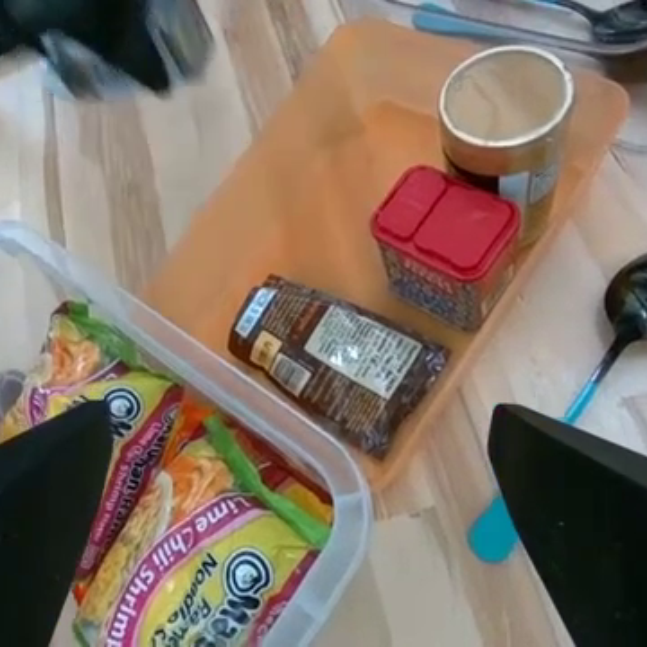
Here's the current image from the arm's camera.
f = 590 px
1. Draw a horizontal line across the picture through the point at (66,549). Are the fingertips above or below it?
Above.
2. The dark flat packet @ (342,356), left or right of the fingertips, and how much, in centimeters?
Right by 4.8 cm.
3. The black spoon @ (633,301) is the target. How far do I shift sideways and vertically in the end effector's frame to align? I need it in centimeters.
Right by 19.8 cm; down by 4.3 cm.
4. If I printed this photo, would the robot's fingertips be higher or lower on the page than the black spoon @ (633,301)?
Lower.
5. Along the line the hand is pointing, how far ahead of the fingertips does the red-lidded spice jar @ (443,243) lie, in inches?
About 7.4 in.
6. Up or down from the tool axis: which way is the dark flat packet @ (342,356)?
Down.
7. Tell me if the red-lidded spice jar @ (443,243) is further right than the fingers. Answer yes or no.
Yes.
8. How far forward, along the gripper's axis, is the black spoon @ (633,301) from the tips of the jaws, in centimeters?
About 20.2 cm.
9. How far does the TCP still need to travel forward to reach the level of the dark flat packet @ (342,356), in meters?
About 0.238 m.
